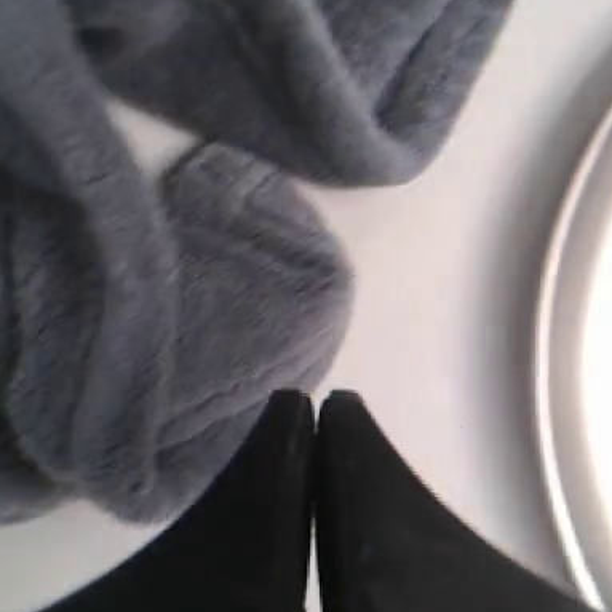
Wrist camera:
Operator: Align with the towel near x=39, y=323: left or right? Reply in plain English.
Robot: Going by the photo, left.
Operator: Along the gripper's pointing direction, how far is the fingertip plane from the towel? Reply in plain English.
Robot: 68 mm in the pointing direction.
